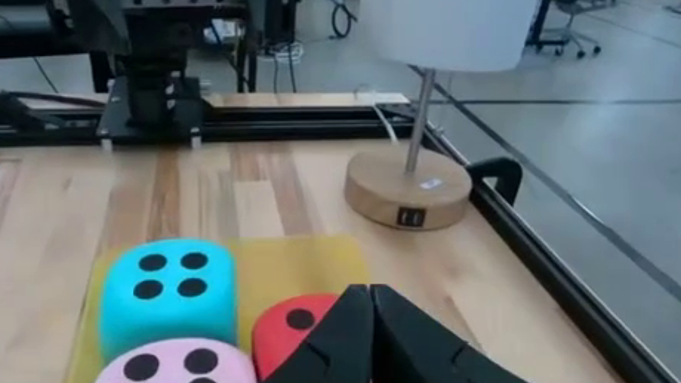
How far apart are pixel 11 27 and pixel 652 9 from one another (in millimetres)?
6288

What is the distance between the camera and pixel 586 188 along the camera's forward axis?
2.47m

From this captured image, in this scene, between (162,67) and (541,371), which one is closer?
(541,371)

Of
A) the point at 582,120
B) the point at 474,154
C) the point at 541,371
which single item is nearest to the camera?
the point at 541,371

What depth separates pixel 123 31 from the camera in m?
0.32

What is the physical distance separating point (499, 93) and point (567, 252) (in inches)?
71.53

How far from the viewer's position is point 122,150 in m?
0.59

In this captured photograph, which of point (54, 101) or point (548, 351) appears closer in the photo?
point (548, 351)

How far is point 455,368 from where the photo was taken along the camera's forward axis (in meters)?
0.07

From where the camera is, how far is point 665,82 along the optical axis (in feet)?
13.79

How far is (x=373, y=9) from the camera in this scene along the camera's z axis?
422mm

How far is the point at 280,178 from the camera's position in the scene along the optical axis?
57.4 cm

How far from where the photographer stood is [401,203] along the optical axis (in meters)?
0.49

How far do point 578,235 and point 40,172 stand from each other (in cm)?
207.9

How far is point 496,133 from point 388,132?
95.23 inches

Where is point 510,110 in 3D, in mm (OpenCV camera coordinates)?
(1137, -544, 3310)

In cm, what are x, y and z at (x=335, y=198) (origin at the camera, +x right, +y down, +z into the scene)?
(-0.6, 0.9, 54.7)

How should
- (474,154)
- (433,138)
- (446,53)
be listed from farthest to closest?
1. (474,154)
2. (433,138)
3. (446,53)

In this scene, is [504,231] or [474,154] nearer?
[504,231]

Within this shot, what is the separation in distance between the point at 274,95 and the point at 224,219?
1.183ft

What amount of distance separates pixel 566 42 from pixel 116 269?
17.042ft

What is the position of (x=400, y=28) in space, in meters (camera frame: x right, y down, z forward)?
(0.049, -0.135, 0.409)

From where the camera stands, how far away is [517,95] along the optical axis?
352.7cm
